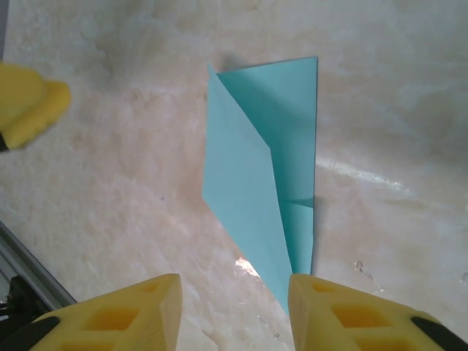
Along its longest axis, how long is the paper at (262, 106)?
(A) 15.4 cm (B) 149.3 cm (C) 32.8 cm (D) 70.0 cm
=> A
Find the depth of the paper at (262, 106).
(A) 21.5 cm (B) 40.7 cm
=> A
